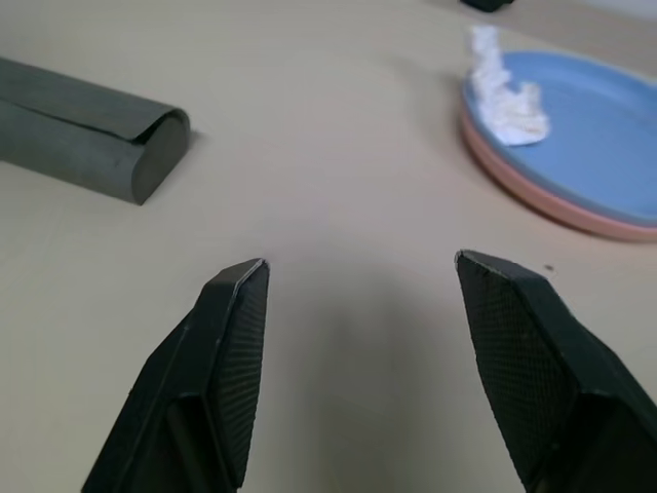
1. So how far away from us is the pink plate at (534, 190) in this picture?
248 mm.
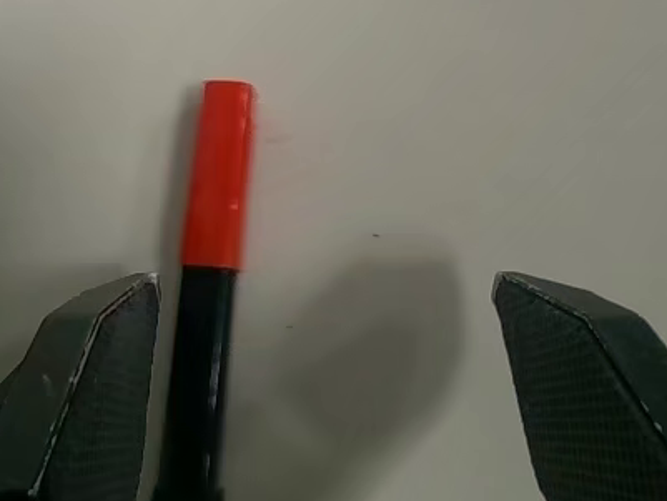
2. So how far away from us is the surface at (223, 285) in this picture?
111 mm.
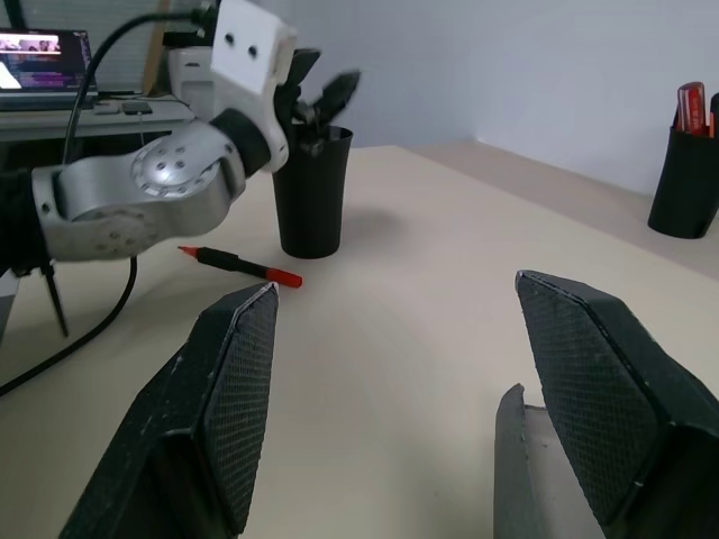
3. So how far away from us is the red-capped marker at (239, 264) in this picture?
401 mm.
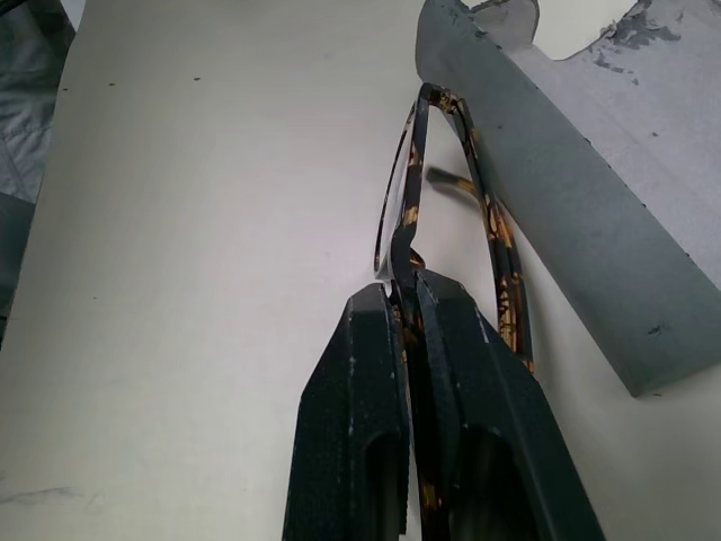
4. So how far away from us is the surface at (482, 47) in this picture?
141 mm.
